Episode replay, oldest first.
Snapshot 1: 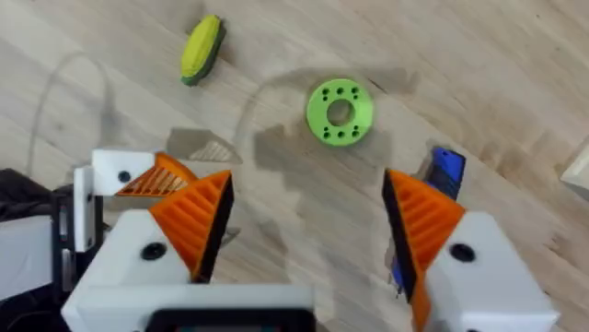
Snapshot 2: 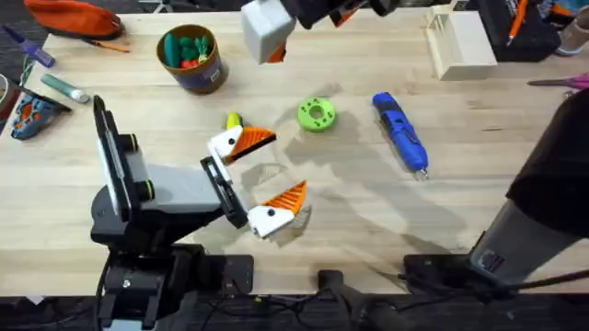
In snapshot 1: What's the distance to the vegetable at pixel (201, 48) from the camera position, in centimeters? About 41.3 centimeters.
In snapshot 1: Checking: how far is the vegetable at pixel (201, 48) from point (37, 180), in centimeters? About 30.2 centimeters.
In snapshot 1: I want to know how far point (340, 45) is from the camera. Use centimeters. About 44.4 centimeters.
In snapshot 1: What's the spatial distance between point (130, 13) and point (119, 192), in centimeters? About 26.3 centimeters.
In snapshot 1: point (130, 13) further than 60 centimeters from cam No.
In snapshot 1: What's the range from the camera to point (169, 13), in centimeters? About 43.1 centimeters.
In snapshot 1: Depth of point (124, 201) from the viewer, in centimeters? About 48.1 centimeters.
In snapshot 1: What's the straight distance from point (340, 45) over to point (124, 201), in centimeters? About 37.0 centimeters.
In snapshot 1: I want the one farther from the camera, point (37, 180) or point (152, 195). Point (37, 180).
